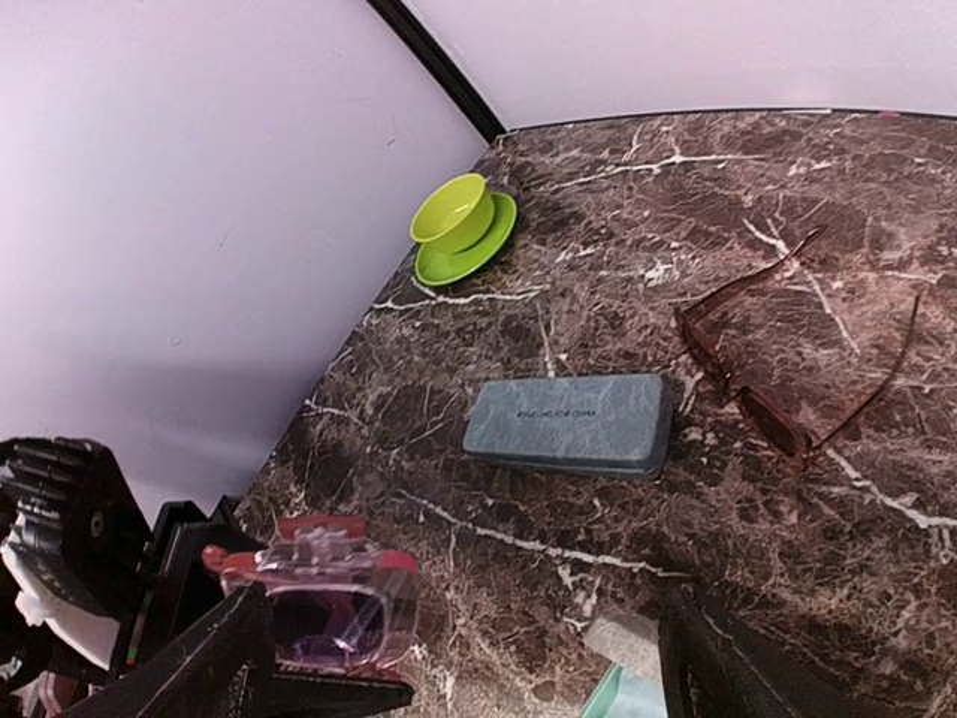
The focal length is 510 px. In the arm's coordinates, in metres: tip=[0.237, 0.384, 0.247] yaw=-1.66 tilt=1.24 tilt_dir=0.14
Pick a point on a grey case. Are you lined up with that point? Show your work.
Grey case: at (583, 425)
Going straight down, the gripper lands at: (660, 666)
Offset right in the picture ≈ -0.037 m
Offset up in the picture ≈ 0.173 m
Picture right, in the arm's axes = (cos(yaw), sin(yaw)) = (cos(-1.66), sin(-1.66)) = (-0.089, -0.996)
Picture up, in the arm's axes = (-sin(yaw), cos(yaw)) = (0.996, -0.089)
Move = offset right * picture right + offset up * picture up = -0.037 * (-0.089, -0.996) + 0.173 * (0.996, -0.089) = (0.176, 0.021) m
New position = tip + move = (0.237, 0.384) + (0.176, 0.021) = (0.413, 0.405) m
Length of the move = sqrt(0.176^2 + 0.021^2) = 0.177 m
Lined up (within 0.02 m)? 0.177 >= 0.02, so no
